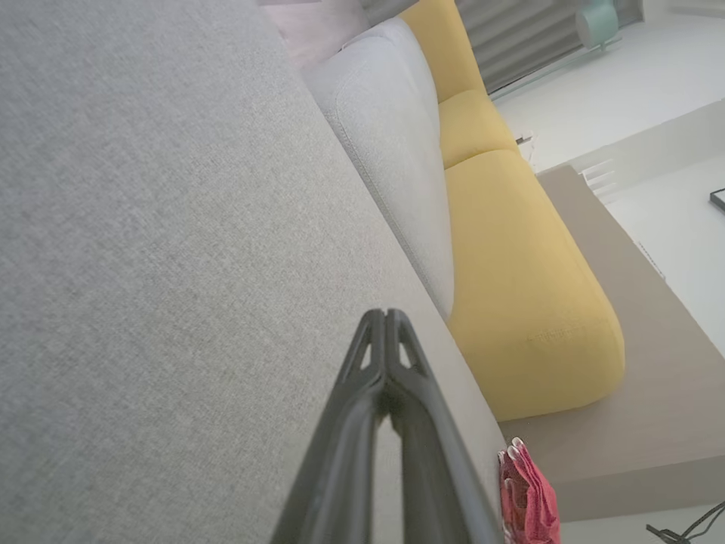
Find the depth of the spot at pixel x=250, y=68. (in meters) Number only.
0.31

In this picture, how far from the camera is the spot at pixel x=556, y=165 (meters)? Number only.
1.86

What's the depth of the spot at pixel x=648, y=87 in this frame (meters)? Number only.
1.99

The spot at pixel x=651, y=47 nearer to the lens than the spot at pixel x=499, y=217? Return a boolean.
false

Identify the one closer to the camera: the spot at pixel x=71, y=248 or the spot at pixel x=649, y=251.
spot at pixel x=71, y=248

